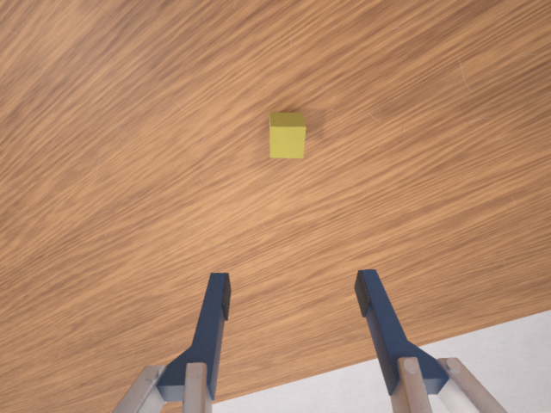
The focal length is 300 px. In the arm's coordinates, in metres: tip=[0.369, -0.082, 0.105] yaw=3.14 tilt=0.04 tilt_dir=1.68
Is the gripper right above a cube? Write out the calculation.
Cube: at (287, 135)
Spot straight below the gripper: (281, 148)
Error right in the image: about 0.005 m
Error up in the image: about 0.011 m
Image right, in the arm's axes = (cos(yaw), sin(yaw)) = (cos(3.14), sin(3.14)) = (-1.000, 0.002)
Image up, in the arm's axes = (-sin(yaw), cos(yaw)) = (-0.002, -1.000)
Move = error right * image right + error up * image up = 0.005 * (-1.000, 0.002) + 0.011 * (-0.002, -1.000) = (-0.005, -0.011) m
Target = tip + move = (0.369, -0.082) + (-0.005, -0.011) = (0.364, -0.093) m
Distance to move = sqrt((-0.005)^2 + (-0.011)^2) = 0.012 m
Lined up (within 0.02 m)? 0.012 < 0.02, so yes
